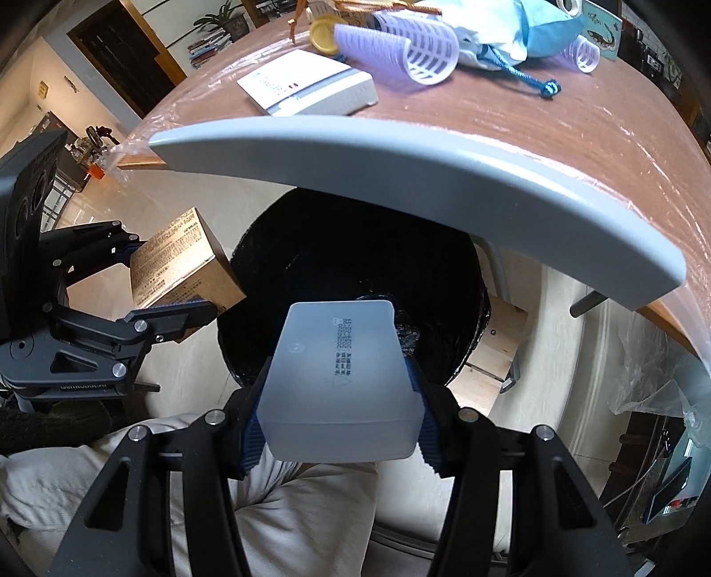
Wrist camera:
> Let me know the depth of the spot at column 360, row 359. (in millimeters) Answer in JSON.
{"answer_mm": 101}
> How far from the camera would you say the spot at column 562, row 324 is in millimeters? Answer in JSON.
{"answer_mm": 705}
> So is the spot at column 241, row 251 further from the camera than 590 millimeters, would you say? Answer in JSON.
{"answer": false}
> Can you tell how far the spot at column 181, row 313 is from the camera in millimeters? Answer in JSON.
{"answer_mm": 125}
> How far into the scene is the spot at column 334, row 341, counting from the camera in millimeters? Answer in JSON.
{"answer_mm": 110}
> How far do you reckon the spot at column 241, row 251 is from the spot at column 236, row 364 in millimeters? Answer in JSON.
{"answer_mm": 109}
